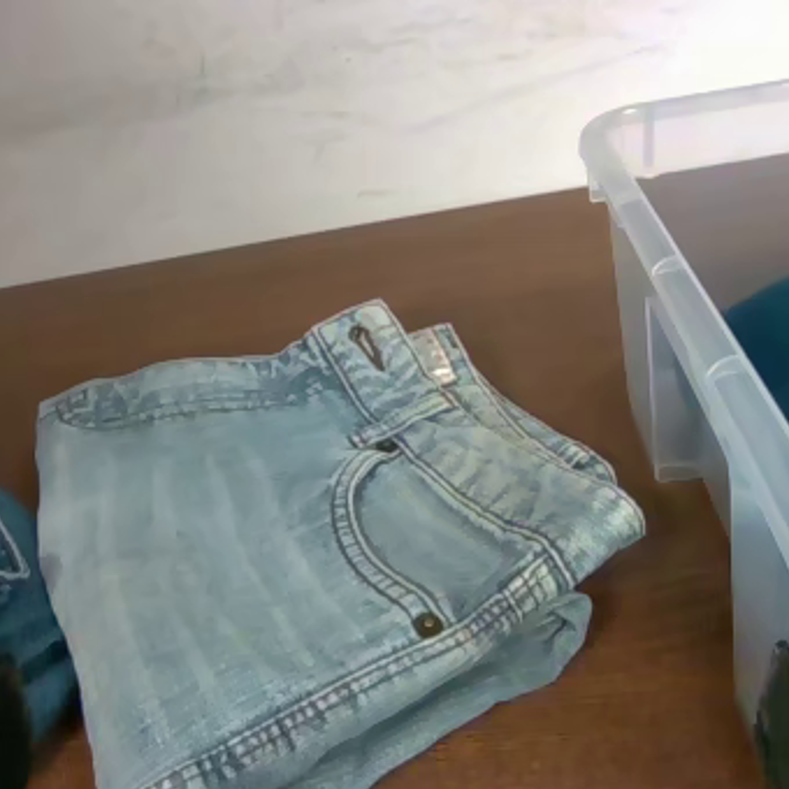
Prompt: On which side, left or right, of the fingers is the pale denim at (323, 530)?
Response: left

Prompt: Forward gap along the gripper's pointing direction between gripper tips and the pale denim at (323, 530) (m)?
Response: 0.182 metres

